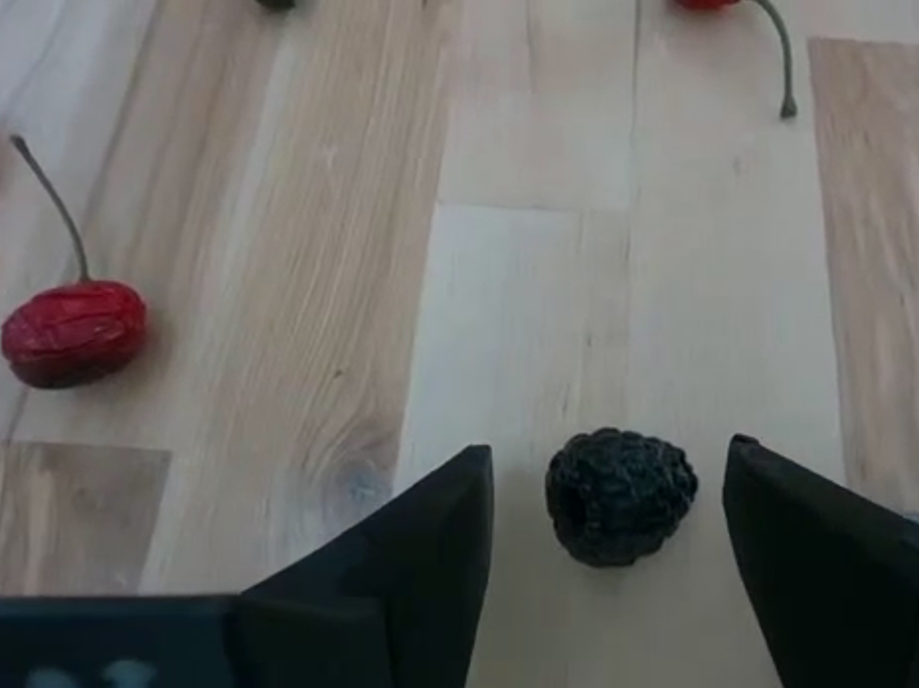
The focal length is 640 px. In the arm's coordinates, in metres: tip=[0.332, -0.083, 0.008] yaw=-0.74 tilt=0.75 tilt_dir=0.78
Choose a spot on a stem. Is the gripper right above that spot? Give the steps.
Stem: pixel (18, 141)
Spot straight below the gripper: (605, 470)
Gap right in the picture: about -0.130 m
Gap up in the picture: about 0.077 m
Picture right, in the arm's axes = (cos(yaw), sin(yaw)) = (cos(-0.74), sin(-0.74)) = (0.738, -0.674)
Picture up, in the arm's axes = (-sin(yaw), cos(yaw)) = (0.674, 0.738)
Move = gap right * picture right + gap up * picture up = -0.130 * (0.738, -0.674) + 0.077 * (0.674, 0.738) = (-0.044, 0.144) m
Goal = tip + move = (0.332, -0.083) + (-0.044, 0.144) = (0.288, 0.061) m
Distance to move = sqrt((-0.044)^2 + 0.144^2) = 0.151 m
Lined up (within 0.02 m)? 0.151 >= 0.02, so no
